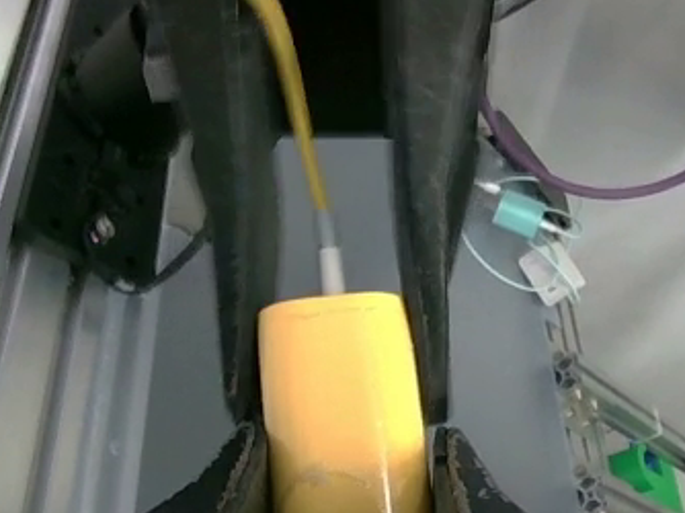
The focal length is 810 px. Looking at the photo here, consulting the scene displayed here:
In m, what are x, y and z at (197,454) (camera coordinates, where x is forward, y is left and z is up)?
(0.391, 0.071, -0.097)

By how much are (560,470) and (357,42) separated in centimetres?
56.9

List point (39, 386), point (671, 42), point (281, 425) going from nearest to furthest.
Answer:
point (281, 425), point (39, 386), point (671, 42)

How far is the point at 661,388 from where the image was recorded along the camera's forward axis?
1.444m

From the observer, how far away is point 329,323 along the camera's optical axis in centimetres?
13.4

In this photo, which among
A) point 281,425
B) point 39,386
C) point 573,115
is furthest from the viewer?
point 573,115

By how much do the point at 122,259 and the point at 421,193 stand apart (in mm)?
294

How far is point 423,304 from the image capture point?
13.9cm

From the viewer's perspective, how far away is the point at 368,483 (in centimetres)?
12.3

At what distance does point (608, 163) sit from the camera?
102.7cm

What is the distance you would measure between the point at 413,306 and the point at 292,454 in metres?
0.034

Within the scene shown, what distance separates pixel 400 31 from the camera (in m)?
0.137

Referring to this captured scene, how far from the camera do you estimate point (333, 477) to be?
12.3 cm

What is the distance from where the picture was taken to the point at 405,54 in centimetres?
13.7

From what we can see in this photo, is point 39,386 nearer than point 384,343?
No

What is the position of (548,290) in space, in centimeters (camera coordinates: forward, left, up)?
(77.5, -20.2, -3.3)

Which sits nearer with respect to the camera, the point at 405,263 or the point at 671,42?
the point at 405,263

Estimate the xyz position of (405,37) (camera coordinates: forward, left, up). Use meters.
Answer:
(0.137, -0.011, 0.036)

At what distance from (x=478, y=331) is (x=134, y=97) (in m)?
0.365

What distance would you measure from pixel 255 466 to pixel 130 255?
1.014 feet

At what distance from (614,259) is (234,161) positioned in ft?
3.729

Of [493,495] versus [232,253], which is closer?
[493,495]

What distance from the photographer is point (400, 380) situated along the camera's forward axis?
5.25 inches
